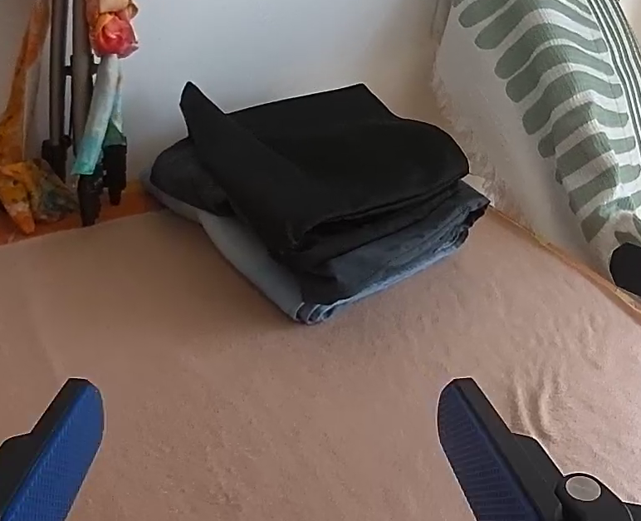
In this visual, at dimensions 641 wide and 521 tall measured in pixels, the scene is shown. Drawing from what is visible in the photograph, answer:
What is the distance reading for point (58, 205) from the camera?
472 millimetres

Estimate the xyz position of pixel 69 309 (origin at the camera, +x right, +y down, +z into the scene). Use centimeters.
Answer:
(-19.9, 4.0, 37.1)

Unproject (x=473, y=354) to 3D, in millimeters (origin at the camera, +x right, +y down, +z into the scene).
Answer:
(132, 80, 420)

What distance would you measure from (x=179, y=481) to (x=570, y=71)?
67.5 cm

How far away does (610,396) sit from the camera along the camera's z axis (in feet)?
1.310

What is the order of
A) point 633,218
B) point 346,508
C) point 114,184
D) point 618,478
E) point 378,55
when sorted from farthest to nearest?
point 378,55 → point 633,218 → point 114,184 → point 618,478 → point 346,508

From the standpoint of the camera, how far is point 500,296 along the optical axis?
502mm

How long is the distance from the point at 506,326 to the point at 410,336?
10.6cm

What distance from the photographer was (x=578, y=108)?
614 mm

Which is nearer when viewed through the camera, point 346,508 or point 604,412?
point 346,508

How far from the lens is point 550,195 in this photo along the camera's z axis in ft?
2.198

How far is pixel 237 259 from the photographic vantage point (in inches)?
17.34

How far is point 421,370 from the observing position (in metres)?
0.392

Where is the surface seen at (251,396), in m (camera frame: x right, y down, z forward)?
(-0.046, 0.094, 0.341)

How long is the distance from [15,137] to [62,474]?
0.442m

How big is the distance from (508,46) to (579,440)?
543 mm

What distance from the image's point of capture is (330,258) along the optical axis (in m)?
0.379

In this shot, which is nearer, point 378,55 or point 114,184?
point 114,184

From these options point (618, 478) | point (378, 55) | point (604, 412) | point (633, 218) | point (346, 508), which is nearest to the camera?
point (346, 508)

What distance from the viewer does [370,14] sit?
0.662 m

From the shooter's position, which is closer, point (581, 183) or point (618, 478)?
point (618, 478)

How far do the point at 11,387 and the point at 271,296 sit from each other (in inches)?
8.56

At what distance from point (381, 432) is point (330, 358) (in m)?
0.076
